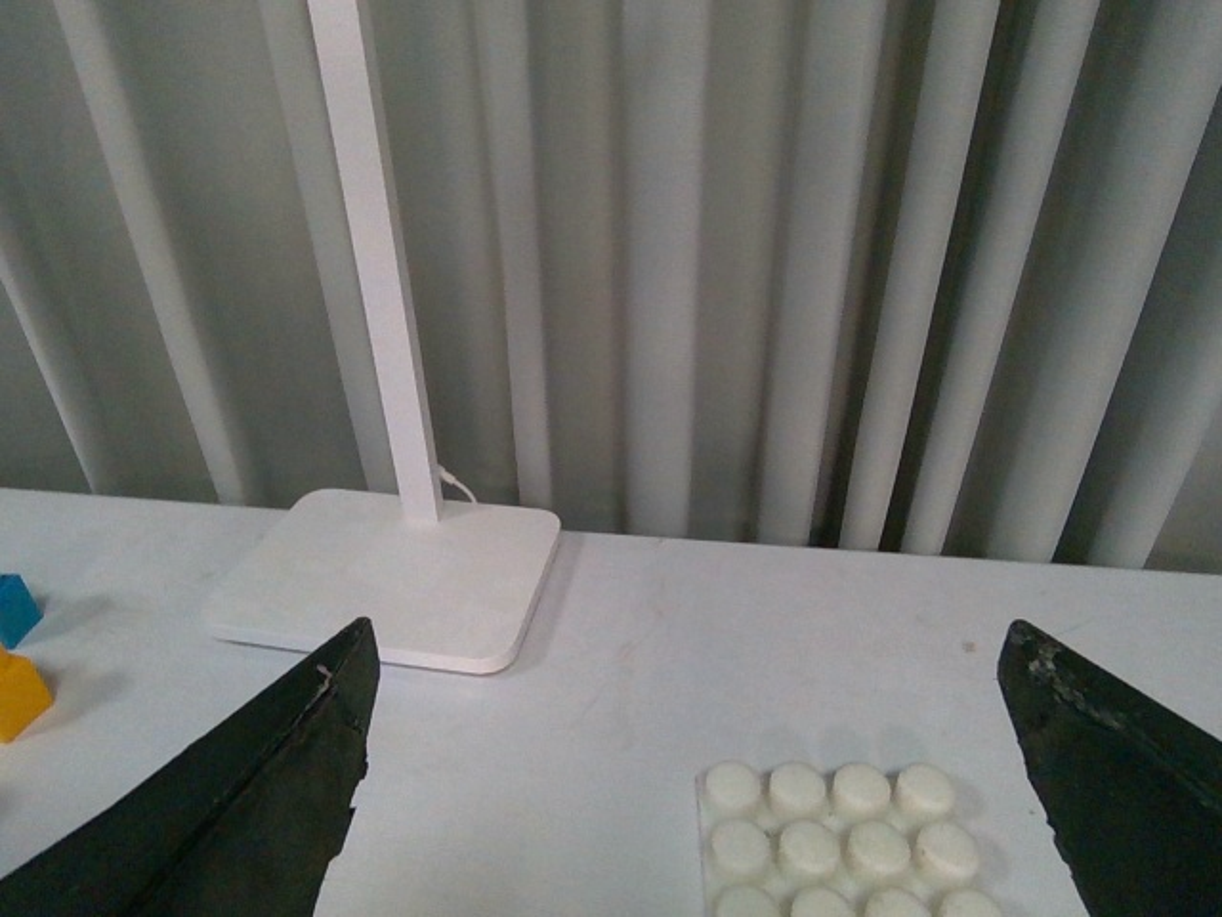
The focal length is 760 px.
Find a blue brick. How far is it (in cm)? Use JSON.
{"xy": [20, 612], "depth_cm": 50.2}
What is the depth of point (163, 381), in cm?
65.8
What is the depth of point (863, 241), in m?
0.525
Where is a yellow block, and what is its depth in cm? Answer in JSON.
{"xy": [23, 692], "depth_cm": 43.3}
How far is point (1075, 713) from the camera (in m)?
0.084
